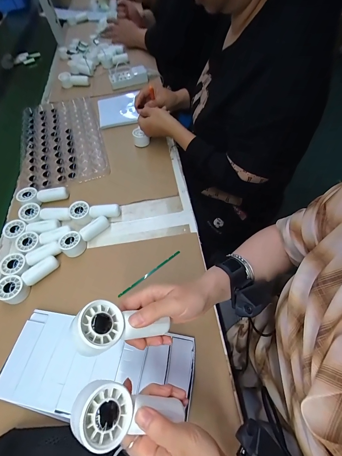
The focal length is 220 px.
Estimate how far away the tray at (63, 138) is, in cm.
67.6
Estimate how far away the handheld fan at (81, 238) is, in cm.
48.3
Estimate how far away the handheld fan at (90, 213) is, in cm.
51.7
